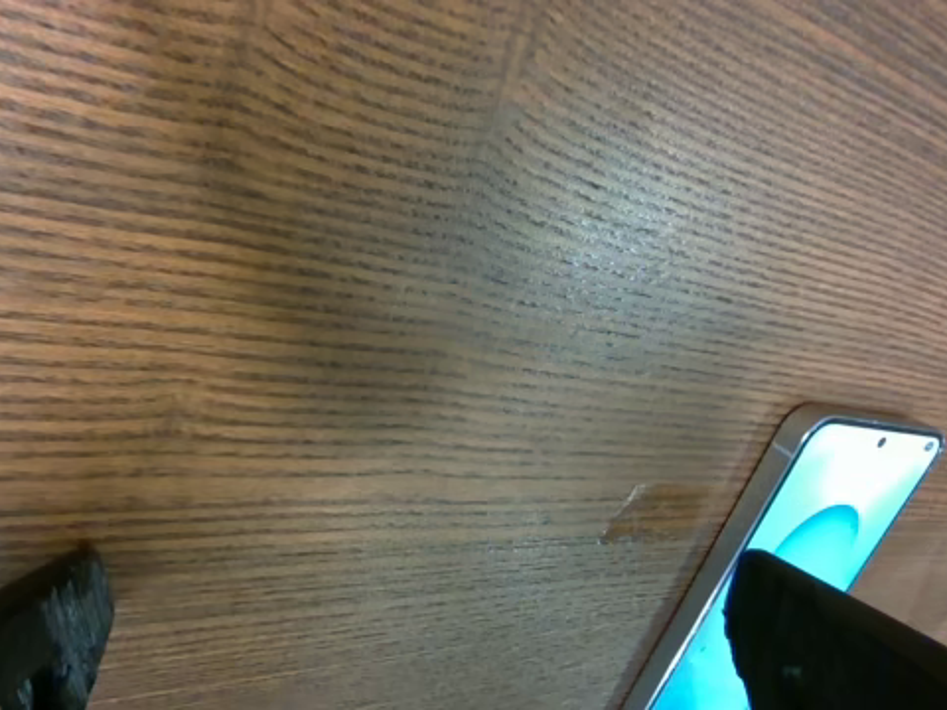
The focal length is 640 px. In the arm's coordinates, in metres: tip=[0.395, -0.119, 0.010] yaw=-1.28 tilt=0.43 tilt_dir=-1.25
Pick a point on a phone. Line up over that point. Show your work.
Phone: at (847, 460)
Spot straight below the gripper: (366, 493)
Offset right in the picture ~ 0.130 m
Offset up in the picture ~ -0.024 m, after correcting for the viewing angle (in raw pixels, the point is above the landing spot)
Picture right, in the arm's axes = (cos(yaw), sin(yaw)) = (cos(-1.28), sin(-1.28)) = (0.287, -0.958)
Picture up, in the arm's axes = (-sin(yaw), cos(yaw)) = (0.958, 0.287)
Move = offset right * picture right + offset up * picture up = 0.130 * (0.287, -0.958) + (-0.024) * (0.958, 0.287) = (0.014, -0.131) m
Goal = tip + move = (0.395, -0.119) + (0.014, -0.131) = (0.409, -0.250) m
Distance to move = sqrt(0.014**2 + (-0.131)**2) = 0.132 m
Already lined up (within 0.02 m)? 0.132 >= 0.02, so no
